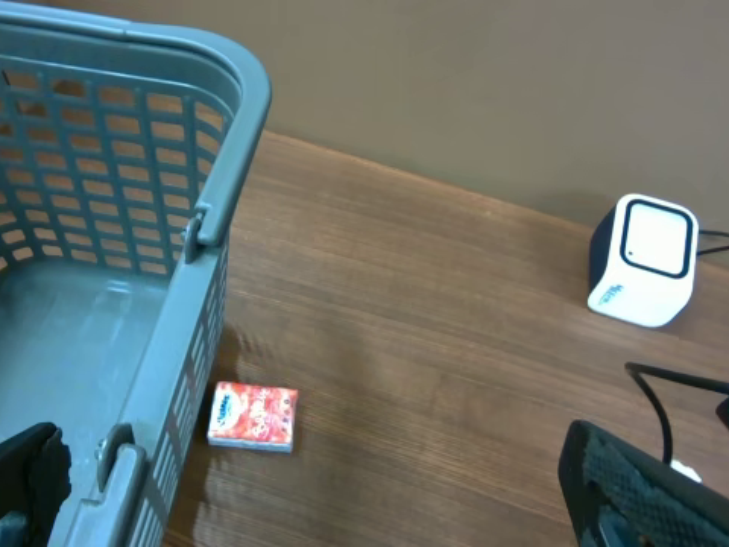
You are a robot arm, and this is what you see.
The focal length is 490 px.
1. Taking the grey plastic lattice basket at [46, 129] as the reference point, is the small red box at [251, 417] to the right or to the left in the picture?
Right
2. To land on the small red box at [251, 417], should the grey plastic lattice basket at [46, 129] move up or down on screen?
Down
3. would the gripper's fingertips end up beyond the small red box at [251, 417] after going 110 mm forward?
No
